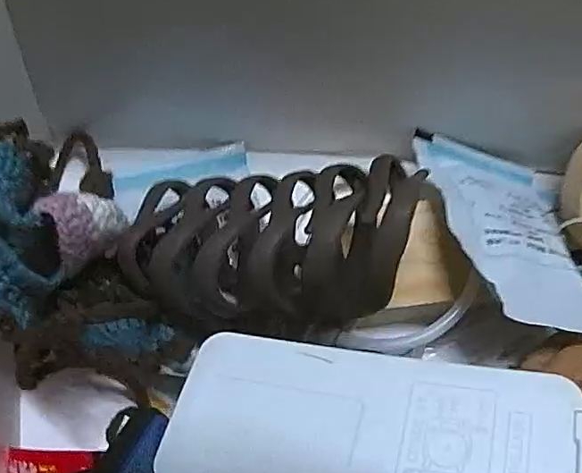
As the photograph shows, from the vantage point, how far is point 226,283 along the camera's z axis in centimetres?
15.1

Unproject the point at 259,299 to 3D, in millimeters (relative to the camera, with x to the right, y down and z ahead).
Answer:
(-9, 17, 148)

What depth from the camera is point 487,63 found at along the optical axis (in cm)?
18.8

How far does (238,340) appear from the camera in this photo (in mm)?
114

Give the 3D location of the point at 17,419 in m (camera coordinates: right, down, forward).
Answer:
(-0.103, 0.065, 0.177)

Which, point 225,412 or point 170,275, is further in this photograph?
point 170,275

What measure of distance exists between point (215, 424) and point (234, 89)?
13.6 centimetres

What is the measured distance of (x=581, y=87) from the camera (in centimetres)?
19.5

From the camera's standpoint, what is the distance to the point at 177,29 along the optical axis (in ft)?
0.57

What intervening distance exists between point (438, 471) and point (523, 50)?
156 mm

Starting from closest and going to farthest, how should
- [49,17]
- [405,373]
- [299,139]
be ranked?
1. [405,373]
2. [49,17]
3. [299,139]

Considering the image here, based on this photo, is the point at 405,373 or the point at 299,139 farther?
the point at 299,139

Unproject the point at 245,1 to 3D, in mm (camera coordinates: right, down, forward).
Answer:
(-16, -75, 164)

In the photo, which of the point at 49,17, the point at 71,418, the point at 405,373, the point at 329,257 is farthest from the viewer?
the point at 71,418

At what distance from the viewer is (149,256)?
15.6cm

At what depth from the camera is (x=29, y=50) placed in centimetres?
17.3

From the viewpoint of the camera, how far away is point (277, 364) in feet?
0.36

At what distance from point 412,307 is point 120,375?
107mm

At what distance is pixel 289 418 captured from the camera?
0.10 meters

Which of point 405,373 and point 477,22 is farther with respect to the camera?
point 477,22

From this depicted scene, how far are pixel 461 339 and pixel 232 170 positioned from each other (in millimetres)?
117

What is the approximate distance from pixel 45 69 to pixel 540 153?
0.708 feet
